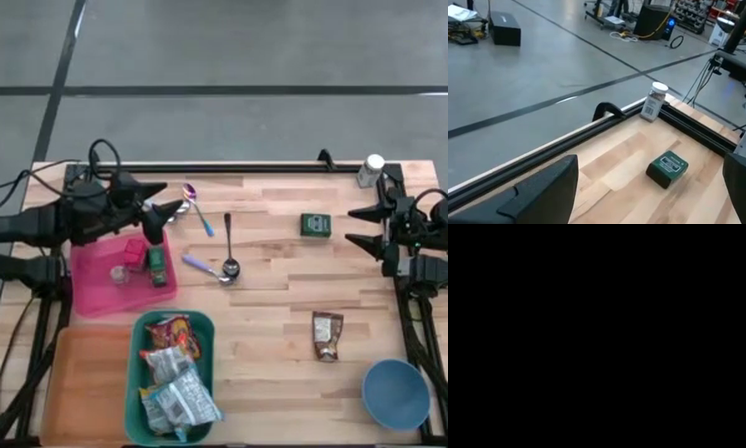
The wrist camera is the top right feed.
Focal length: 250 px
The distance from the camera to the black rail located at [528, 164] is 44.9 cm.
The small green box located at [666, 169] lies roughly 42.4 cm from the fingertips.
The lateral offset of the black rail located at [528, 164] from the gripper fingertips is 19.4 cm left.
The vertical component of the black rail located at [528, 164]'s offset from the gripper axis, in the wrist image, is 17.3 cm down.
